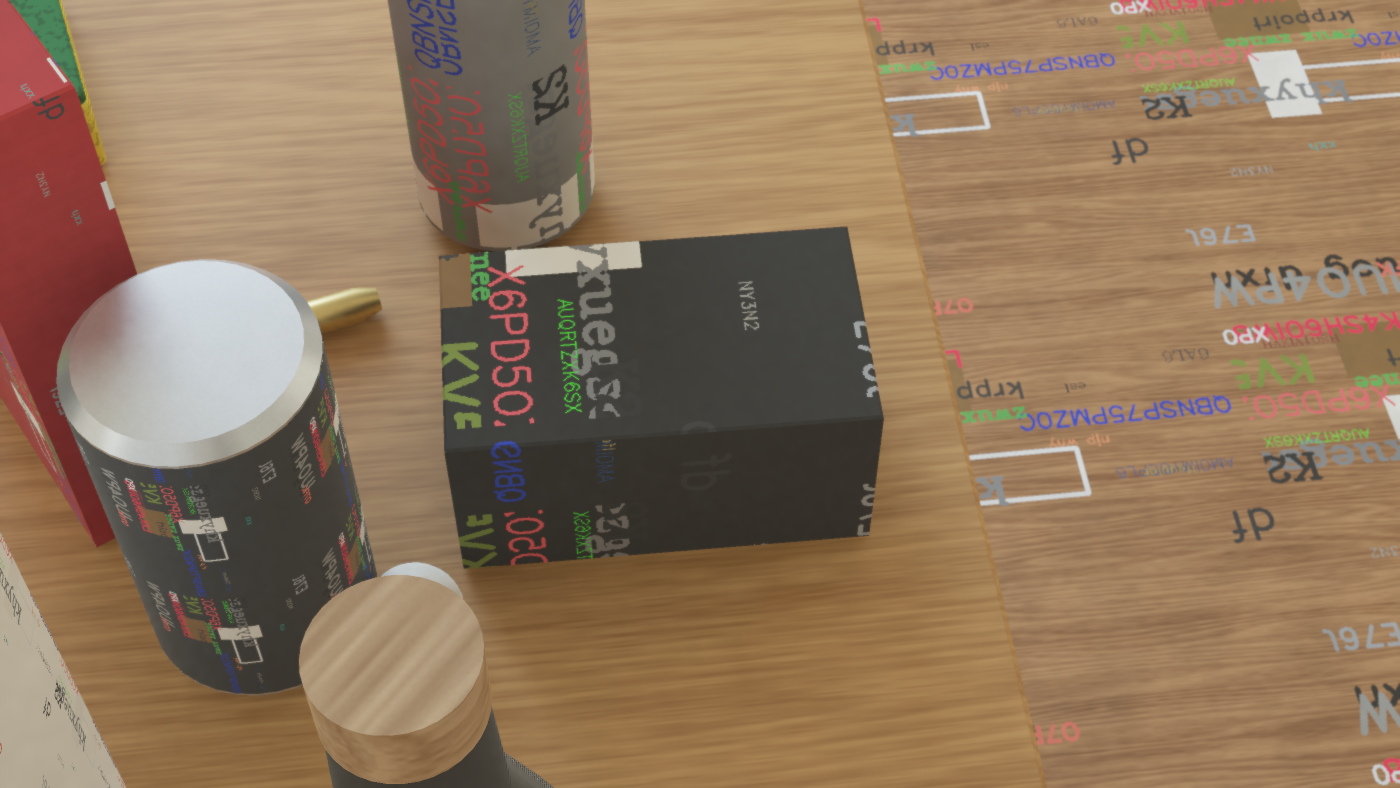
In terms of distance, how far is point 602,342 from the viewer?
23.14 inches

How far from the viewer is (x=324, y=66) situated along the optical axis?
744 millimetres

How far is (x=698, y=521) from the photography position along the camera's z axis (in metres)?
0.60

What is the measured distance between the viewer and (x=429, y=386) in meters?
0.66

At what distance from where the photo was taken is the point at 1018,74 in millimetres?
1813

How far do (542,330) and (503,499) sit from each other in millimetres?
50

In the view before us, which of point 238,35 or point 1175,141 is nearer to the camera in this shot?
point 238,35

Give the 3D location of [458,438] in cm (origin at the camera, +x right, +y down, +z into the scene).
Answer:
(-6.7, 1.2, 56.7)

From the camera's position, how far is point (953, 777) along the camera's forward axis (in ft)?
1.88

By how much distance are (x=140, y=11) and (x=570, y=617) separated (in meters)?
0.31

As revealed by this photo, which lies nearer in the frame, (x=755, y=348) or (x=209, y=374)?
(x=209, y=374)

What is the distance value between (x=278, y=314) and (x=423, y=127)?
0.487 ft

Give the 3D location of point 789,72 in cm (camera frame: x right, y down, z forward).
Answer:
(3.3, -11.7, 74.2)

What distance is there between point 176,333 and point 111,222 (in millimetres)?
41

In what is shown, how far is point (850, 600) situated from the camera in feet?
1.99

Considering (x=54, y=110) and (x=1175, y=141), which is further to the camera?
(x=1175, y=141)

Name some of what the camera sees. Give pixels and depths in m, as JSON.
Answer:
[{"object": "box", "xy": [657, 396], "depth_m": 0.576}]

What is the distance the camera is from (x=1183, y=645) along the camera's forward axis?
1.46m
